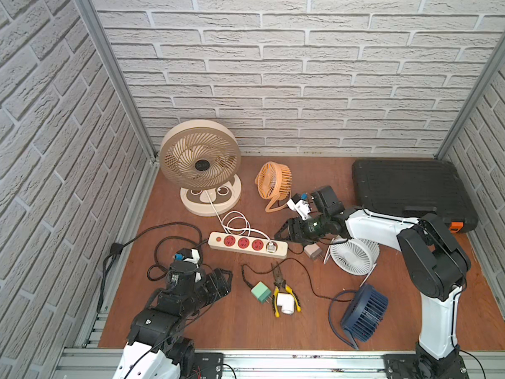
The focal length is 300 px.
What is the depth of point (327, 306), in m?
0.859
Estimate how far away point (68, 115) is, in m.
0.778
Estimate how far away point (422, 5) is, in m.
0.835
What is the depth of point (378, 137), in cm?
120.2
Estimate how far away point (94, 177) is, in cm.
88.8
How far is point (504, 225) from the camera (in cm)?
91.5
